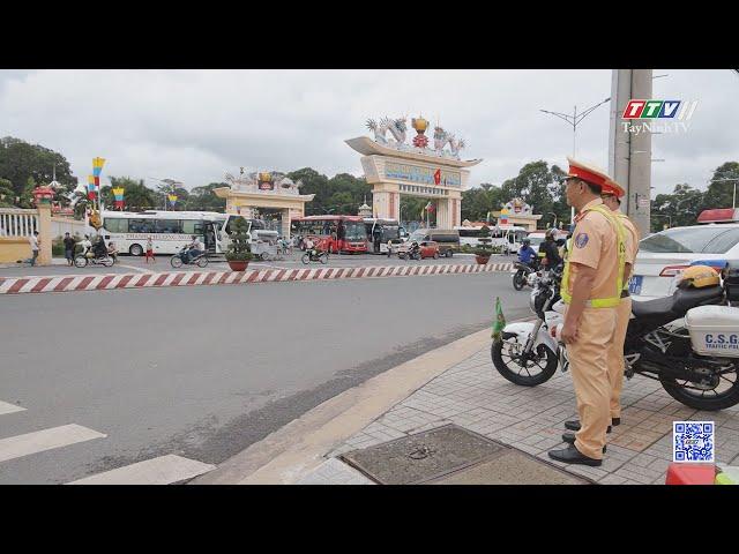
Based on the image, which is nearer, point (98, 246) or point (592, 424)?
point (592, 424)

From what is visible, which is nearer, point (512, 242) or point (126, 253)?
point (126, 253)

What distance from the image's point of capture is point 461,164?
48.1 meters

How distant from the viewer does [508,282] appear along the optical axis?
17797 mm

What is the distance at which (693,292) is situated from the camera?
13.5 feet

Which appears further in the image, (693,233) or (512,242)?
(512,242)

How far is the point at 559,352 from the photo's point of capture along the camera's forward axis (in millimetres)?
4895

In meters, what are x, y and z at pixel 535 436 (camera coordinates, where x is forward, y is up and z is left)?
(3.83, -1.17, -1.21)

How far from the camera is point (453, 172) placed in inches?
1887

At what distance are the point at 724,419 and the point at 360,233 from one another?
3278cm

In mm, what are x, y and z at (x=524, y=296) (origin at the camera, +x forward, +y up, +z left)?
(13844, -503, -4102)

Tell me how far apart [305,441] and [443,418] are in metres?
1.14

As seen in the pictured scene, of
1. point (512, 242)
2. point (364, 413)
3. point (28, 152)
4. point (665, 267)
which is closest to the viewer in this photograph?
point (364, 413)

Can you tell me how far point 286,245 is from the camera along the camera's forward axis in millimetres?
36531

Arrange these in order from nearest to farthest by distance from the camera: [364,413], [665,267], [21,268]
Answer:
1. [364,413]
2. [665,267]
3. [21,268]

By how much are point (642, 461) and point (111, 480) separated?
3.39 metres

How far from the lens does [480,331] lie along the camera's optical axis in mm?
8219

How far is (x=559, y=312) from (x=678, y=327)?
0.91 meters

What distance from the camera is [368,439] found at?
3.78 m

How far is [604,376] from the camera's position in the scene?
10.5 ft

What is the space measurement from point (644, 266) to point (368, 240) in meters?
31.1

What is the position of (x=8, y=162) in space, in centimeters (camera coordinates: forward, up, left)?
(6056, 1327, 4169)

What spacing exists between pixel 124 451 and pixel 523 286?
13.4 metres
